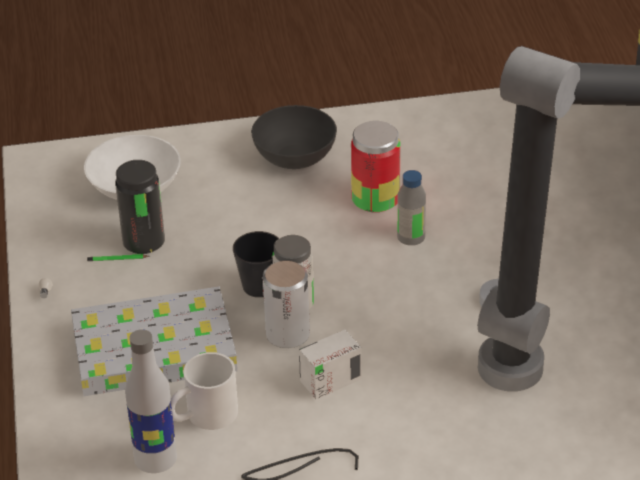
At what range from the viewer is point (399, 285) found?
104.92 inches

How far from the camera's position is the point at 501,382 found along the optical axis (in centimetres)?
247.1

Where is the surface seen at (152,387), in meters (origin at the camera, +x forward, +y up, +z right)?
(2.284, -0.196, -0.222)

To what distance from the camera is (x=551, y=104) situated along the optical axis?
2.18 m

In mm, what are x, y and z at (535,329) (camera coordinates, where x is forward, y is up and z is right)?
(2424, -126, 304)

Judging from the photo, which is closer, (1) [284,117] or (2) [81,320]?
(2) [81,320]

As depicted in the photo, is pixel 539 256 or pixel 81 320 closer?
pixel 539 256

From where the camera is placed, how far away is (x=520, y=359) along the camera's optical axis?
2.47 metres

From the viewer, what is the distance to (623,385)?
8.165 feet

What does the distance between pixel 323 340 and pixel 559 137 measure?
69.6cm

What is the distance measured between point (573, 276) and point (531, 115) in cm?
51.9

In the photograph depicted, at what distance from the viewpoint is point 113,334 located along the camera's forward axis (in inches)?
100.07

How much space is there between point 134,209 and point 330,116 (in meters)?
0.42

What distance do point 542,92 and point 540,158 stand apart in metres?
0.11

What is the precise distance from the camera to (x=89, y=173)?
283.7 cm

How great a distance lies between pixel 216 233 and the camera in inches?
109.07

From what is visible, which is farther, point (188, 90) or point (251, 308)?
point (188, 90)
